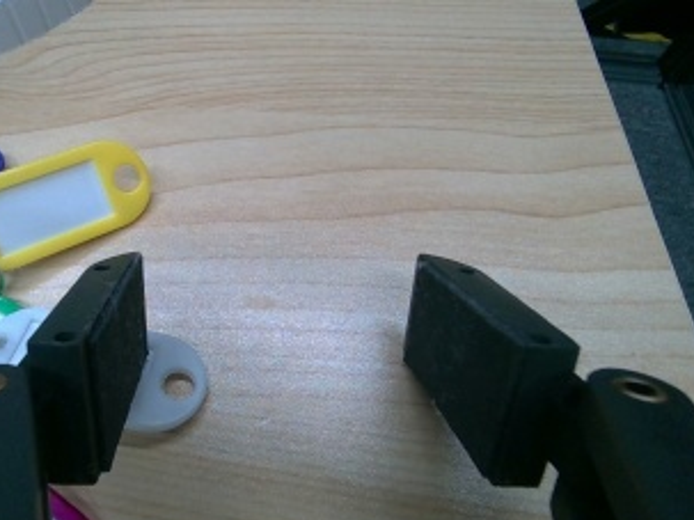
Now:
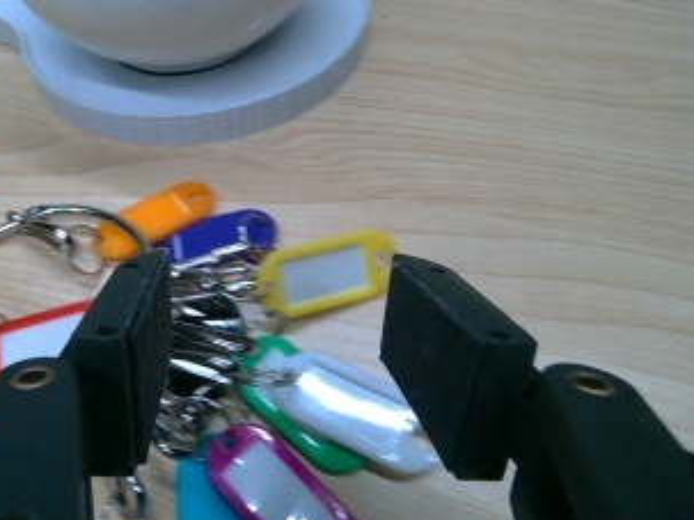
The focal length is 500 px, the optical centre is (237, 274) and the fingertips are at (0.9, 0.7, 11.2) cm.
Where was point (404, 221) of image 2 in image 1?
[167, 131]
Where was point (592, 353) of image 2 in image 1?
[381, 249]
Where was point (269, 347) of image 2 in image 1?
out of view
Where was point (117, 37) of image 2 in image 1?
out of view
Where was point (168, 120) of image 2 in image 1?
out of view
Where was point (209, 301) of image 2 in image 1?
out of view
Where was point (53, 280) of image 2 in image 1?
out of view
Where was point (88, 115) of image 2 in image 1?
out of view
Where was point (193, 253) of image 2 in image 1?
out of view
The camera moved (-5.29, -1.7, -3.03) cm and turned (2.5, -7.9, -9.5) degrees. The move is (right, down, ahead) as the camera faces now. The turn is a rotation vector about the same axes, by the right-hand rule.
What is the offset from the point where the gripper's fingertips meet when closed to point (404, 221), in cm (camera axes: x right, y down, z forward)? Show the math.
Match in image 1: (167, 131)
Lens distortion: small
Without the rotation = (167, 131) rotated by (-2.5, 7.9, 9.5) degrees = (259, 151)
Shift in x = 259 - 404 = -145 px
Pixels from centre = 259 - 237 = 22 px
Depth = (focal length * move right - pixels from centre * move ahead) / shift = (500 * (-5.29) - 22 * (-3.03)) / (-145) = (-2645 - (-66.66)) / (-145) = -2578.34 / (-145) = 17.8 cm
Right of the camera = (x - centre x) * depth / focal length = (404 - 237) * 17.8 / 500 = 5.9 cm
Down from the camera = (y - centre y) * depth / focal length = (221 - 274) * 17.8 / 500 = -1.9 cm
From the fingertips = (right, down, depth) - fingertips = (5.9, -1.9, 17.8) - (0.9, 0.7, 11.2) = (5.0, -2.6, 6.6) cm
Between the fingers? no
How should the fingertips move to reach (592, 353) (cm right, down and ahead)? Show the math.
Match in image 1: (381, 249)
Lens distortion: small
Without the rotation = (381, 249) rotated by (-2.5, 7.9, 9.5) degrees = (459, 301)
Shift in x = 459 - 592 = -133 px
Pixels from centre = 459 - 237 = 222 px
Depth = (focal length * move right - pixels from centre * move ahead) / shift = (500 * (-5.29) - 222 * (-3.03)) / (-133) = (-2645 - (-672.66)) / (-133) = -1972.34 / (-133) = 14.8 cm
Right of the camera = (x - centre x) * depth / focal length = (592 - 237) * 14.8 / 500 = 10.5 cm
Down from the camera = (y - centre y) * depth / focal length = (353 - 274) * 14.8 / 500 = 2.3 cm
From the fingertips = (right, down, depth) - fingertips = (10.5, 2.3, 14.8) - (0.9, 0.7, 11.2) = (9.6, 1.6, 3.6) cm
Between the fingers? no
